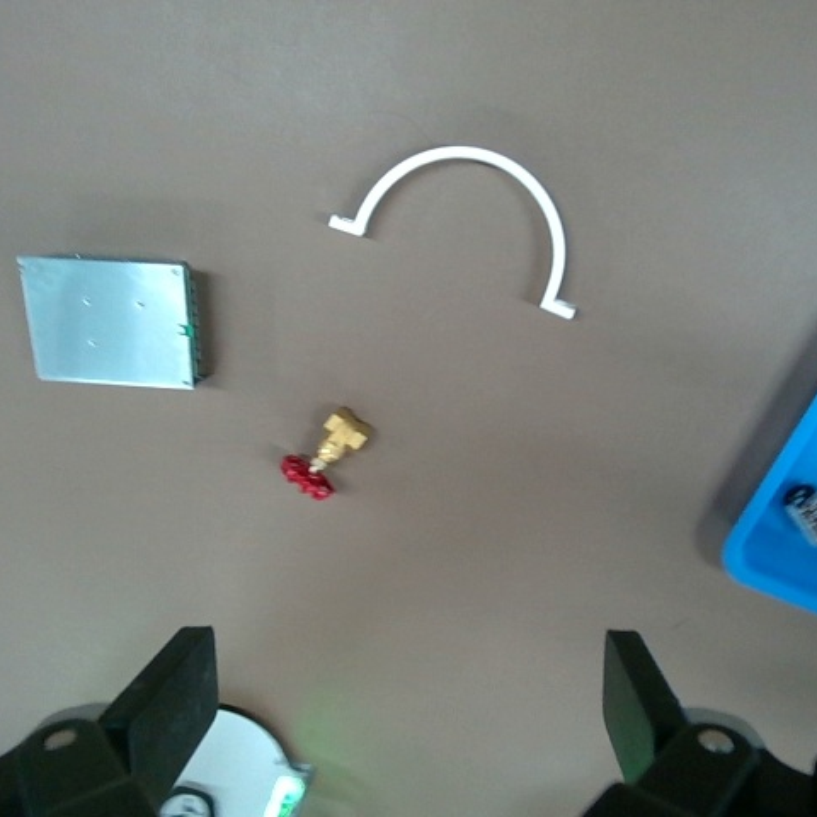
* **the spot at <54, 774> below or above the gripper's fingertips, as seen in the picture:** below
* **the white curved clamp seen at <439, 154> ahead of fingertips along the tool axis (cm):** 34
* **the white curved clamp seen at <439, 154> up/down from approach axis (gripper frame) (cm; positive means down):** -23
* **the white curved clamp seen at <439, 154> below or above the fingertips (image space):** above
